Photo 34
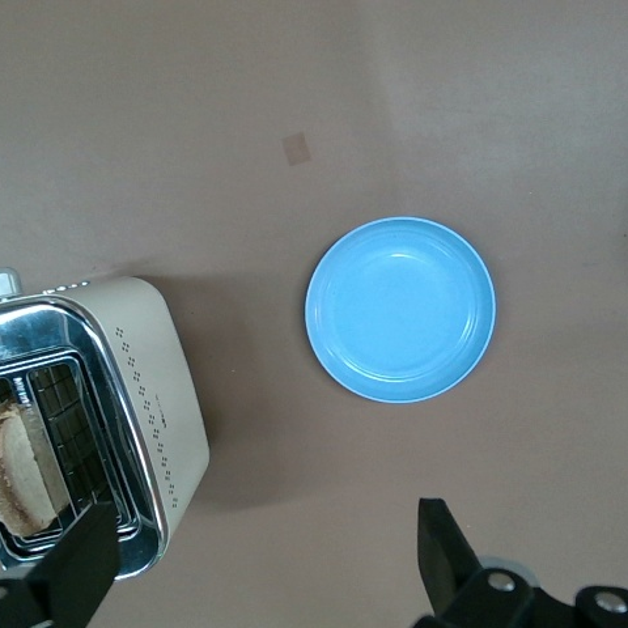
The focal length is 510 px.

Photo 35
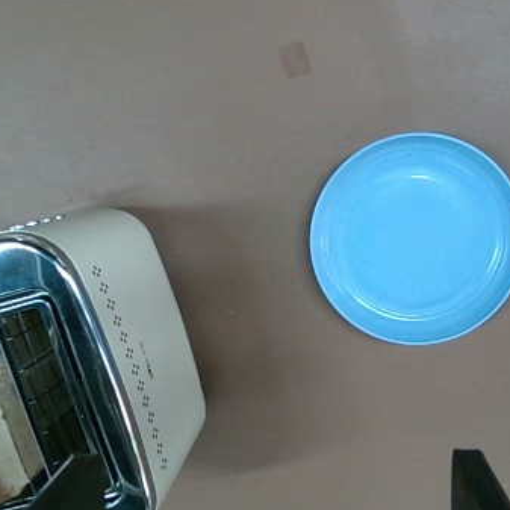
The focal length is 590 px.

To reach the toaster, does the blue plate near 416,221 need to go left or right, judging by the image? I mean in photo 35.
left

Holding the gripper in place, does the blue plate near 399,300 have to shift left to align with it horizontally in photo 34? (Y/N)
Y.

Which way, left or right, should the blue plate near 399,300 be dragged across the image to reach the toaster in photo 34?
left

